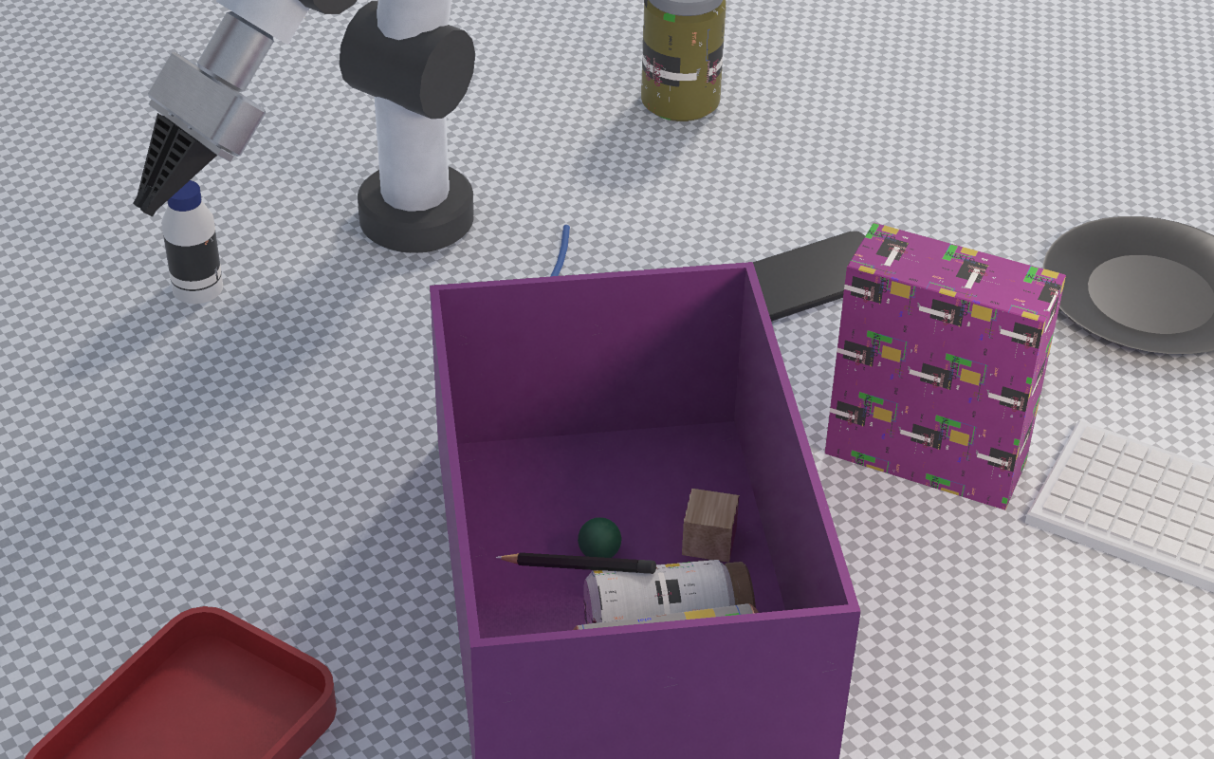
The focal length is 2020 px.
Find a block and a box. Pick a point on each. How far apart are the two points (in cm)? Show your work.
Block: at (709, 525), depth ≈ 158.2 cm
Box: at (941, 363), depth ≈ 159.2 cm
Gap in the image plane ≈ 22.2 cm
Depth gap = 159.2 - 158.2 = 1.0 cm
Straight-line distance = √(gap in the image plane² + depth gap²) = √(22.2² + 1.0²) = 22.2 cm
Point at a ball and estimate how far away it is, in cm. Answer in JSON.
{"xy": [599, 538], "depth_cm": 158.1}
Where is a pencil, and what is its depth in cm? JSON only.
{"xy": [581, 563], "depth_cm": 150.4}
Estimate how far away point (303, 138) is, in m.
2.044
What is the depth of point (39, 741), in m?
1.428
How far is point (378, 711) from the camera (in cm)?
149.0
